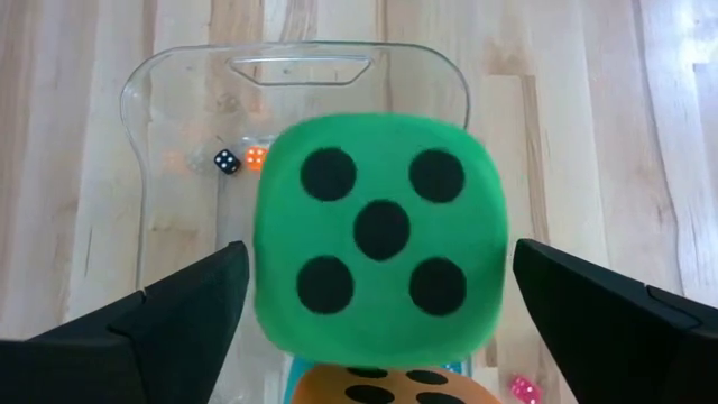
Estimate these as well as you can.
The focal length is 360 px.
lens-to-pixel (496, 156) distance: 11 inches.
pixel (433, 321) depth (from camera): 4 inches.
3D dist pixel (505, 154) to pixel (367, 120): 8 inches.
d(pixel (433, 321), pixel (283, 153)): 3 inches.
